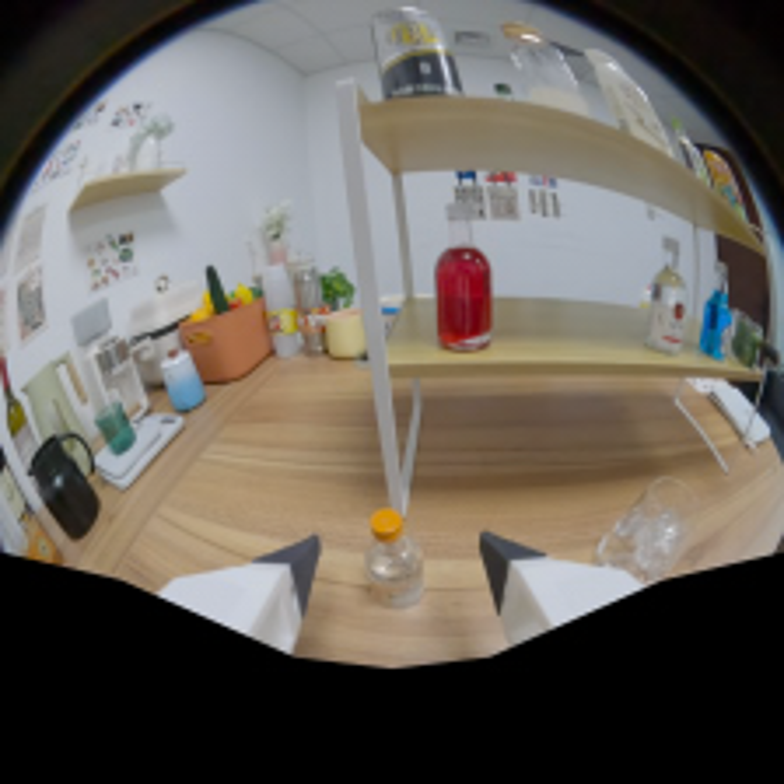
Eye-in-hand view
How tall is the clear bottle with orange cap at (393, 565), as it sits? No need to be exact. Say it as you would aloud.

Ten centimetres.

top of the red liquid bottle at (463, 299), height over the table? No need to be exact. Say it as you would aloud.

Twenty-four centimetres.

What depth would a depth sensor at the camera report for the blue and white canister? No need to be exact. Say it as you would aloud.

Forty-nine centimetres.

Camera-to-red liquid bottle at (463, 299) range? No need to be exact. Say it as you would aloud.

Eighteen centimetres.

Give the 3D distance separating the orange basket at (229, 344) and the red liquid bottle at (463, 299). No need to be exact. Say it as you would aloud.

Fifty-four centimetres.

